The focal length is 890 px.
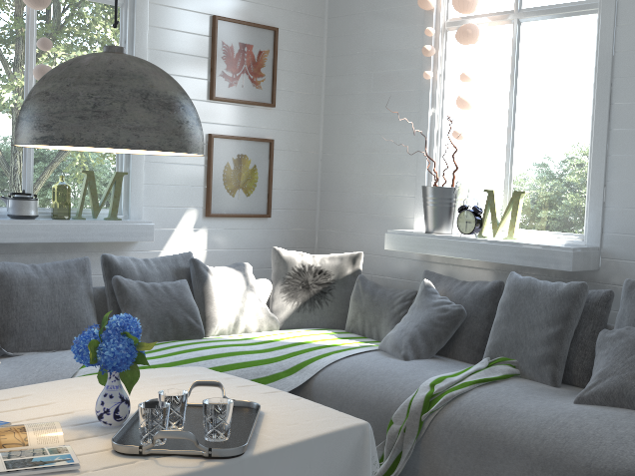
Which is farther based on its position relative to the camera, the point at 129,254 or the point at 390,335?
the point at 129,254

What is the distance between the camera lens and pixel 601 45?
5.03 meters

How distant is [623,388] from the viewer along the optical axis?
401cm

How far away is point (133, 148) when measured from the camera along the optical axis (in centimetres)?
262

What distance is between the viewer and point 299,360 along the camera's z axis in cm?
510

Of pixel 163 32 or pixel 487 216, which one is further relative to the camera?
pixel 163 32

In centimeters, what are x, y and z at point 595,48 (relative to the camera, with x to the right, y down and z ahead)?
(164, -112, 514)

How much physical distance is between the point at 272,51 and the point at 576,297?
3073mm

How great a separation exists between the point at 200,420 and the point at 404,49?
3.94 m

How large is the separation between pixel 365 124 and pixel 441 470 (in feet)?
10.1

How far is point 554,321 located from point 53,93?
9.54 feet

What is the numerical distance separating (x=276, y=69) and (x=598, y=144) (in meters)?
2.53

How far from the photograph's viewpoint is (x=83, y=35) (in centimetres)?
566

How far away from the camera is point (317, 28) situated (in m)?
6.80

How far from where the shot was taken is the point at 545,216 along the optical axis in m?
5.42

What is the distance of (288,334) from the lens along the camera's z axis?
18.4 feet

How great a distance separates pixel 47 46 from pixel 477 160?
2.76 meters

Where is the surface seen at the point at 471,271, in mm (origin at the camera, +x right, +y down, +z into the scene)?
(1017, 224, 5782)

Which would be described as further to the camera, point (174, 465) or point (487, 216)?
point (487, 216)

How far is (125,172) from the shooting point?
5.71 m

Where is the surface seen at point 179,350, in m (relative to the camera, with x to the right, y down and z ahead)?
(-0.77, 0.63, 4.98)

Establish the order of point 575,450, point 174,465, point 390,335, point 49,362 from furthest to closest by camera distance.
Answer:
point 390,335
point 49,362
point 575,450
point 174,465

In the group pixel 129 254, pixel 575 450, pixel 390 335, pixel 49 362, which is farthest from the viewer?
pixel 129 254
